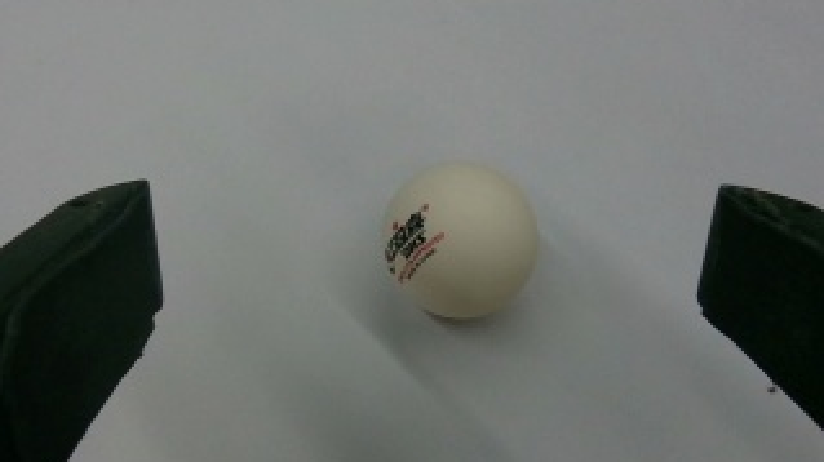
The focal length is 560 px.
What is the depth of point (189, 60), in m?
0.19
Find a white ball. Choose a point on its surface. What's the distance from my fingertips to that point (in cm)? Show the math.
Where the fingertips would meet: at (425, 199), depth ~ 11.2 cm
White ball: at (461, 231), depth ~ 12.7 cm
Forward = object depth - fingertip depth = 12.7 - 11.2 = 1.5 cm
Right of the fingertips ~ 0.9 cm
Down from the fingertips ~ 0.8 cm
Straight-line distance = sqrt(forward**2 + right**2 + down**2) = sqrt(1.5**2 + 0.9**2 + 0.8**2) = 1.9 cm
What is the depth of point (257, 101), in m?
0.19
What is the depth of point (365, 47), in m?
0.20
